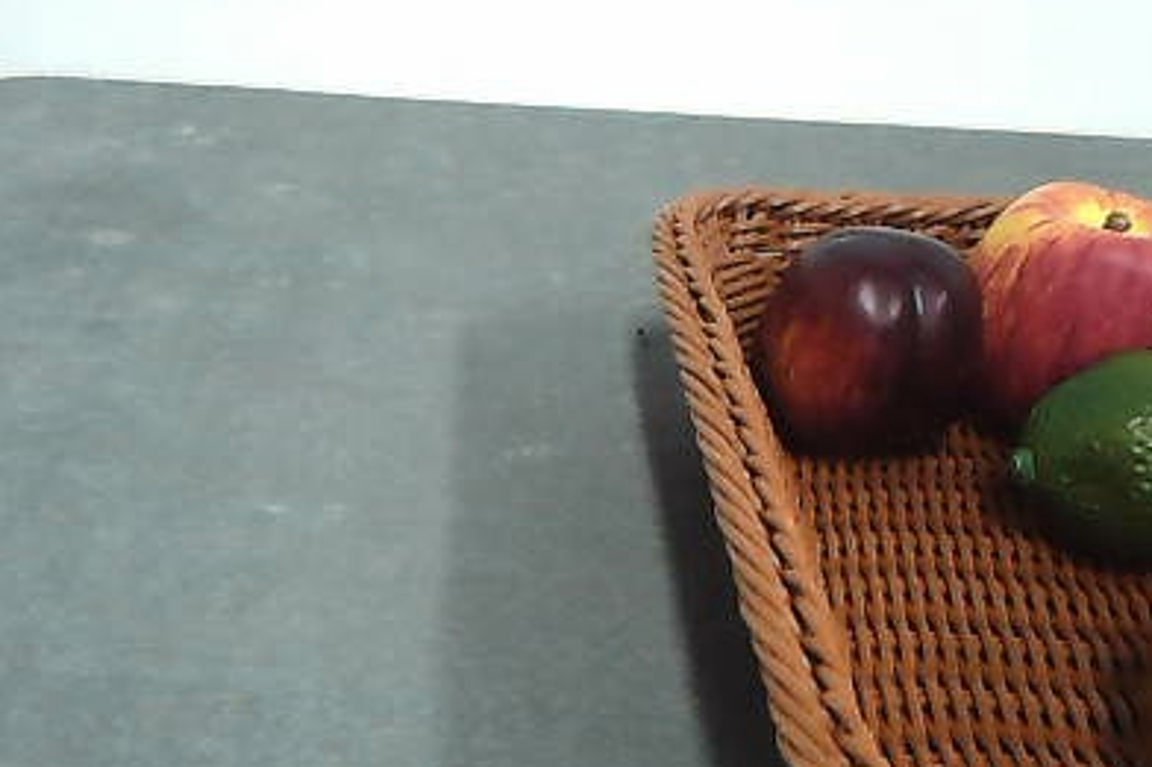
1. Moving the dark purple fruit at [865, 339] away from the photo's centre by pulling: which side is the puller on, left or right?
Right
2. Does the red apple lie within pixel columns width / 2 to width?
Yes
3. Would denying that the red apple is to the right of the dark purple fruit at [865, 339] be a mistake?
Yes
